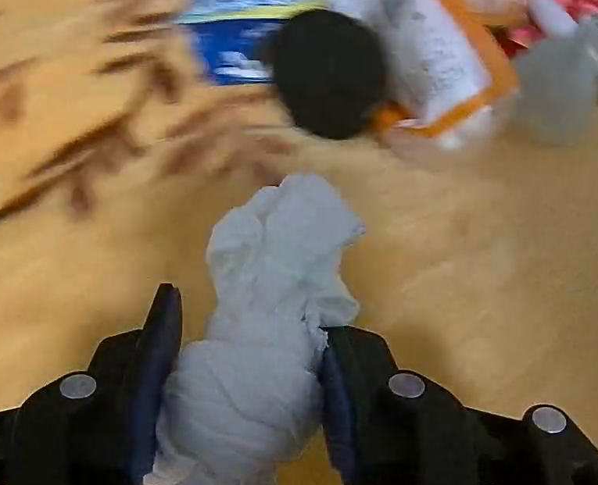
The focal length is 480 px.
please estimate depth for the yellow blanket at (515, 269)
Answer:
I'd estimate 16.7 cm.
Is distance camera to the orange-and-white pouch at (437, 50) smaller than 9 cm? (yes/no)
Answer:
No
Is the blue packet at (241, 19) located more distant from the camera compared to the crumpled white tissue at (273, 269)? (yes/no)
Answer:
Yes
Depth reading at point (164, 252)?
Answer:
It's about 18.0 cm away.
